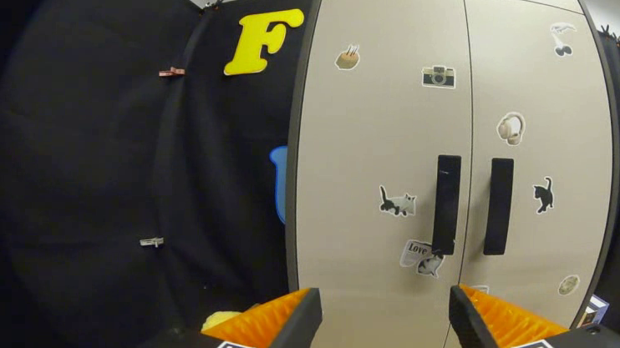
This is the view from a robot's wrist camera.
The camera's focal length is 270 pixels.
i need the depth for the point at (489,84)
Tell me briefly.
Answer:
290mm or so.
Is the point at (520,258) less than 460mm from the camera? Return a boolean.
Answer:
true
Depth to the point at (561,249), please. Tell me briefly.
Answer:
Looks like 243mm.
